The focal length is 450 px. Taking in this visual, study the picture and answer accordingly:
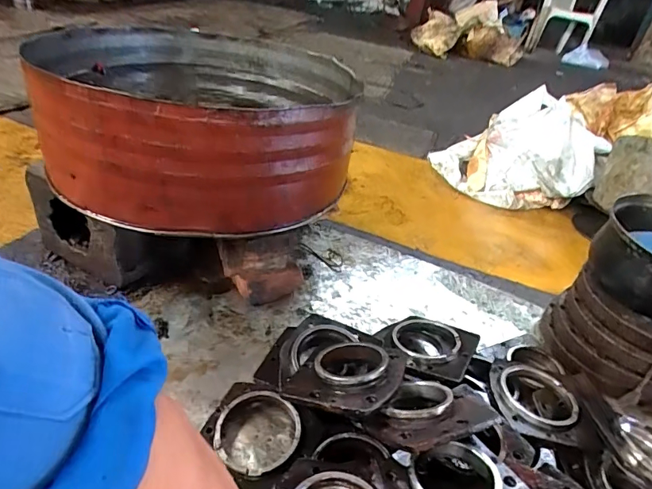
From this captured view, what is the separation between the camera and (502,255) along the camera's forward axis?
1169 millimetres

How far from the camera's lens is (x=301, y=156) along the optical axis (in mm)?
654

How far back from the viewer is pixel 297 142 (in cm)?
63.5

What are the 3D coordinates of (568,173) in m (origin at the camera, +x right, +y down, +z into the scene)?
(0.705, -0.207, 1.308)

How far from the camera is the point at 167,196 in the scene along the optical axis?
58.9cm

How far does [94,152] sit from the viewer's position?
0.57 meters

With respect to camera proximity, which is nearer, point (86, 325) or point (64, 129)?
point (86, 325)

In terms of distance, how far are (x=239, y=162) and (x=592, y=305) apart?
2.144ft

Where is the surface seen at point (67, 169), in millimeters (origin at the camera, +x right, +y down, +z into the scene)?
(-352, -102, 611)

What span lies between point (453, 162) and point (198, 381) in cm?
108.9

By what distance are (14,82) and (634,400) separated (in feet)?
5.10

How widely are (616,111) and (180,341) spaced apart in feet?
4.53

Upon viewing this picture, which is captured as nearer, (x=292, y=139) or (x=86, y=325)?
(x=86, y=325)

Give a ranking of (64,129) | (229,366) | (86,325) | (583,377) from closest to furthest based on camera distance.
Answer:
(86,325) → (64,129) → (229,366) → (583,377)

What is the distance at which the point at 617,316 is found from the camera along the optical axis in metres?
0.75

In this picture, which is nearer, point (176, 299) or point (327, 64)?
point (176, 299)

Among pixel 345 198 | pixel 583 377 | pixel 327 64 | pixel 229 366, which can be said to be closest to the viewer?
pixel 229 366

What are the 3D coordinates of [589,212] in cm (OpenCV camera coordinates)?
(78.7, -9.6, 134.2)

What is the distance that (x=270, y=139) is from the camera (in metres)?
0.60

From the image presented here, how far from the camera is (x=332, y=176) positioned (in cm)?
72.3

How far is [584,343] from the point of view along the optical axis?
0.79m

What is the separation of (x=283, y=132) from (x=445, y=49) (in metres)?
2.34

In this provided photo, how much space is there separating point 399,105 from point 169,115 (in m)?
1.45
